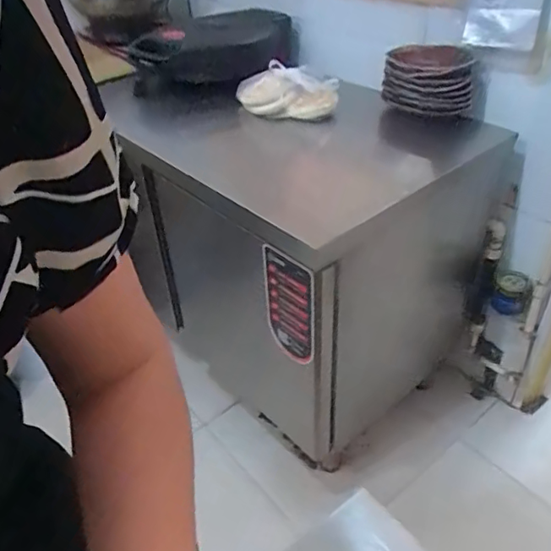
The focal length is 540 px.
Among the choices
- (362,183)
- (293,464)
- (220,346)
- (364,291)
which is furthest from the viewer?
(364,291)

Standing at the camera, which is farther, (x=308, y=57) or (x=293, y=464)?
(x=308, y=57)

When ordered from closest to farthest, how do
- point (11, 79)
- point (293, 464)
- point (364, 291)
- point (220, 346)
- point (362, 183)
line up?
point (11, 79), point (362, 183), point (220, 346), point (293, 464), point (364, 291)

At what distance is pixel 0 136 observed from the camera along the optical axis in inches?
8.01

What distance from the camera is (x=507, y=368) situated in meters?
1.474

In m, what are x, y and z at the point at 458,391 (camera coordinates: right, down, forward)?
(0.543, 0.345, 1.592)

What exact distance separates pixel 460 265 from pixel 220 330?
0.665 metres

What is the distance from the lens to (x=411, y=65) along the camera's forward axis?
115.2cm

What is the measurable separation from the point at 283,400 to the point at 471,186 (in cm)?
65.7

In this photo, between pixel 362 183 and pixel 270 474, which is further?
pixel 270 474

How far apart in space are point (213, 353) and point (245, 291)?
0.247 m

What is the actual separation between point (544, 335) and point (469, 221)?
40.6 cm

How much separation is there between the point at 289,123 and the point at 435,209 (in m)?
0.425

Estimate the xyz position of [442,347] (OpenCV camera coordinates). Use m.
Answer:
(0.496, 0.215, 1.595)

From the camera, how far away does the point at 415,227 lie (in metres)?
1.430

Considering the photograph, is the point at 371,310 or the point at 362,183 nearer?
the point at 362,183

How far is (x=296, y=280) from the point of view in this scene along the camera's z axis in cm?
98.2

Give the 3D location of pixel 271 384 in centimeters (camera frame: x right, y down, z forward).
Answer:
(-0.9, 24.5, 121.2)

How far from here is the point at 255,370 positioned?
48.11 inches

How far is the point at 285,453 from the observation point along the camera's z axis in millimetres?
1475

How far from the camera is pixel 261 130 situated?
135.1 cm

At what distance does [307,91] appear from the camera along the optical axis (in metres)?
1.288

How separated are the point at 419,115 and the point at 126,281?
3.481 ft
